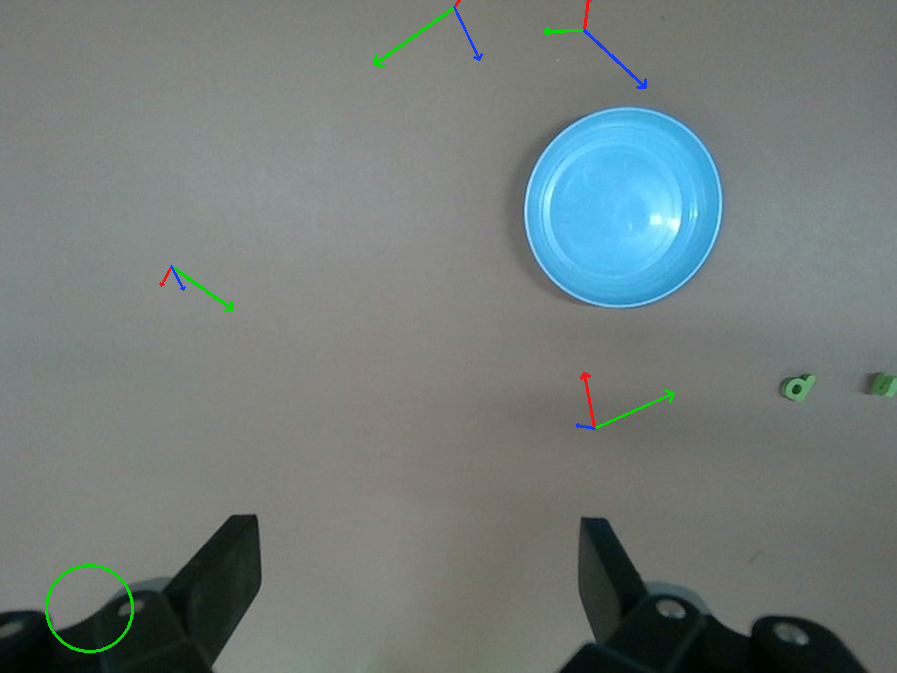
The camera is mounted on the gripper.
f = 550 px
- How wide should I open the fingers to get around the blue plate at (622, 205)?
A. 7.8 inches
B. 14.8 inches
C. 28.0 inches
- A.
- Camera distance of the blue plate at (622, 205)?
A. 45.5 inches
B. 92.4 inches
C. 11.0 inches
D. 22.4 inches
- D.
